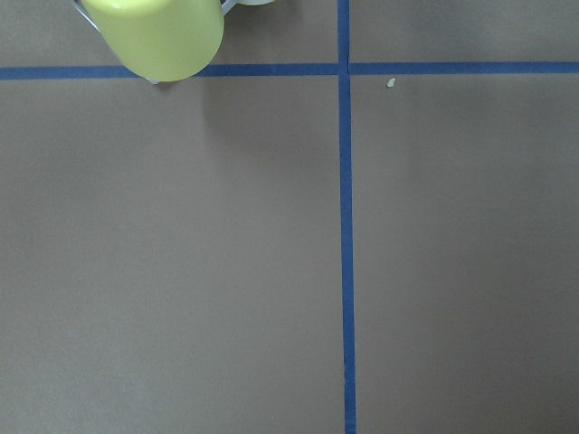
The distance between the camera and pixel 386,325 comes out to 0.362 m.
From where the picture was taken, pixel 71,23 is about 0.338 m away.
Looking through the camera, pixel 505,312 is about 0.364 m away.
Looking through the camera, pixel 60,48 is about 0.339 m away.
The range from the camera to pixel 43,240 is 0.348 m.
